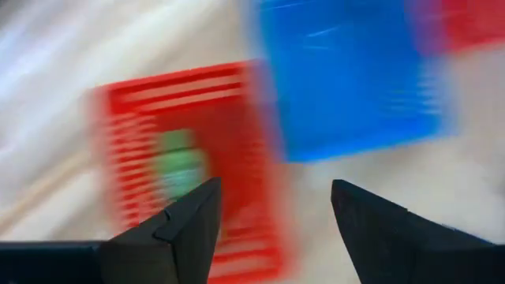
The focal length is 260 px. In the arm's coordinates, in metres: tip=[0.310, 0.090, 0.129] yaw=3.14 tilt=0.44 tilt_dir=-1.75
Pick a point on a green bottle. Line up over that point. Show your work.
Green bottle: at (179, 158)
Spot straight below the gripper: (255, 176)
Error right in the image ≈ -0.065 m
Error up in the image ≈ 0.016 m
Image right, in the arm's axes = (cos(yaw), sin(yaw)) = (cos(3.14), sin(3.14)) = (-1.000, 0.002)
Image up, in the arm's axes = (-sin(yaw), cos(yaw)) = (-0.002, -1.000)
Move = error right × image right + error up × image up = -0.065 × (-1.000, 0.002) + 0.016 × (-0.002, -1.000) = (0.065, -0.016) m
Goal = tip + move = (0.310, 0.090) + (0.065, -0.016) = (0.375, 0.074) m
Length of the move = √(0.065² + (-0.016)²) = 0.067 m
Lined up to begin with (within 0.02 m)? 0.067 ≥ 0.02, so no
